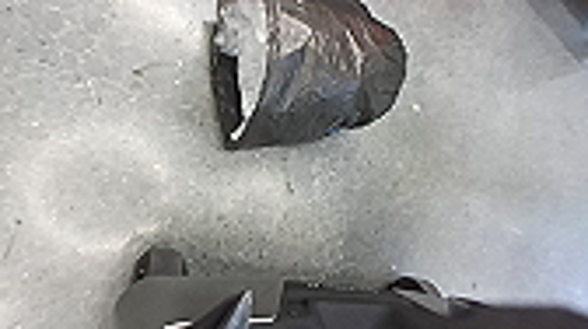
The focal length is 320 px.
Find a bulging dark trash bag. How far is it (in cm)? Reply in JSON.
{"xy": [309, 57], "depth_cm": 45.4}
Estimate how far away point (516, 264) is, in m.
1.089
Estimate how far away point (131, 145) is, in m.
0.574
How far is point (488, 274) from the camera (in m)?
1.020
